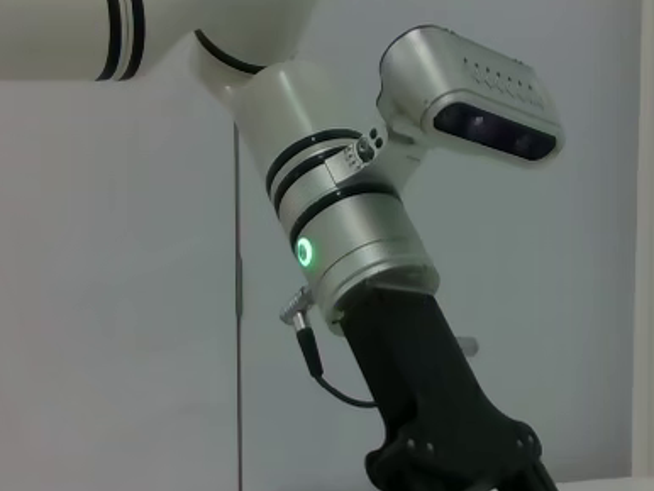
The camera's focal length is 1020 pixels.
### Depth to point [17, 485], please. Answer in millimetres. A rough figure will do. Leave out the unit.
745

### If I'm looking through this camera, how far away is point [143, 334]? Answer in millimetres. A rough figure will do. Leave out the unit.
768

### How long would a straight line from point [641, 395] to point [17, 485] be? Answer in millimetres. A rough figure will do. Leave out the unit.
541

### Could you estimate how much farther point [641, 395] is from the camera than point [173, 271]? Answer in millimetres. A rough figure will do. Leave out the unit.
150

